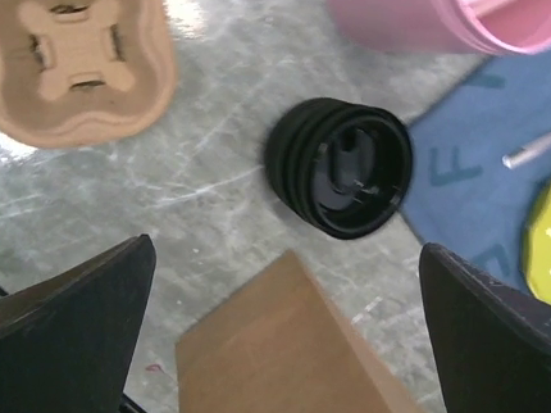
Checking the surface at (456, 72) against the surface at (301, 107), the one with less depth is the surface at (301, 107).
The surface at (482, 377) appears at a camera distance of 95 millimetres.
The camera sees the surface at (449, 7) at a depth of 245 millimetres.
